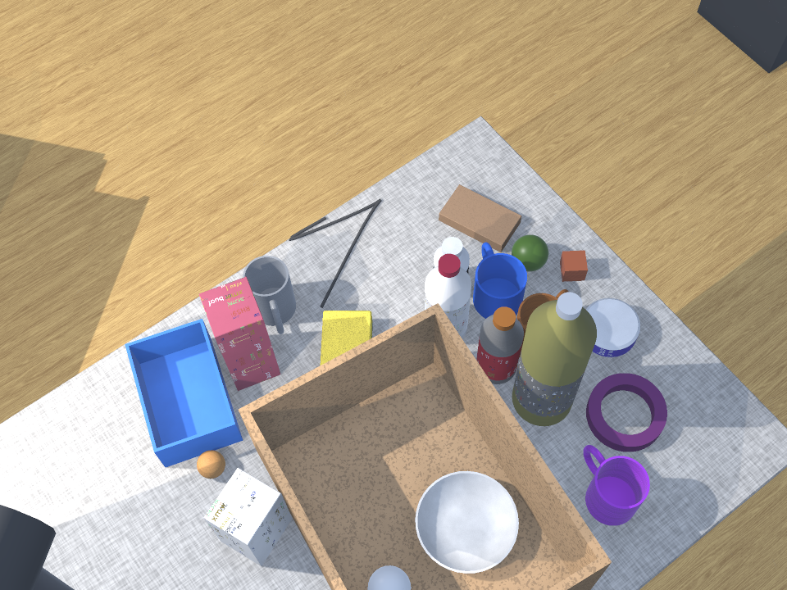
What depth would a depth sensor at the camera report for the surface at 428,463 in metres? 1.46 meters
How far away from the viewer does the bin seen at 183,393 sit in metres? 1.51 meters
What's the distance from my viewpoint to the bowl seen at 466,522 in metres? 1.42 meters
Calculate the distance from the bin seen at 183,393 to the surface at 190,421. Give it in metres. 0.05 meters
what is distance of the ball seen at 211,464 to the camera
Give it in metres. 1.43 meters
